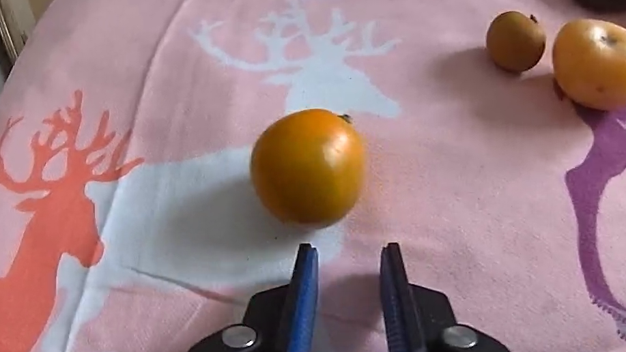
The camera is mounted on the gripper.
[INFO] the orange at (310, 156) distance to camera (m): 0.117
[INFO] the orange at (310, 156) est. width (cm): 3.3
